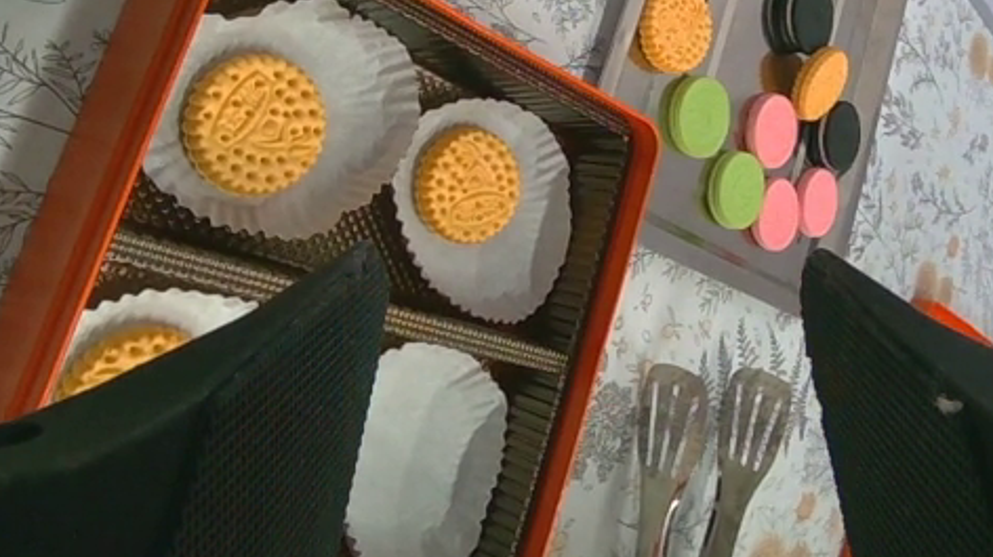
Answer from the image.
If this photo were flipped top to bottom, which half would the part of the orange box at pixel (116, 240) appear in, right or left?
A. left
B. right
A.
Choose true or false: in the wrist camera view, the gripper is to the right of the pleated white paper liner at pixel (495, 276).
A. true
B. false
A.
